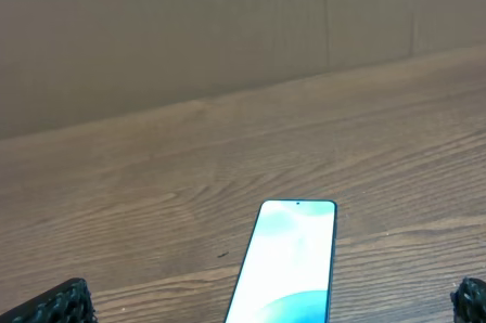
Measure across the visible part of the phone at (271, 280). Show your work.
Actual span ≈ 7.3 cm
Edge pixels: (238, 278), (330, 285)
Span in pixels = sqrt((330 - 238)^2 + (285 - 278)^2) = 92 px
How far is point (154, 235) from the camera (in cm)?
35.2
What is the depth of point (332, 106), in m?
0.509
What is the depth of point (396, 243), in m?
0.297
